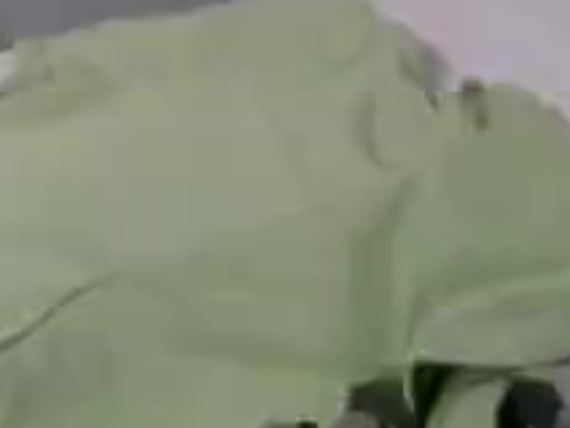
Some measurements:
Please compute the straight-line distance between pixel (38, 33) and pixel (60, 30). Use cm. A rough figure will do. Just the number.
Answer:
4
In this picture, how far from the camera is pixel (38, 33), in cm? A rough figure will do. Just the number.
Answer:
184
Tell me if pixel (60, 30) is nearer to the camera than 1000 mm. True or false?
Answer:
false
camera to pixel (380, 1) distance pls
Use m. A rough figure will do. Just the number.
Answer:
0.44
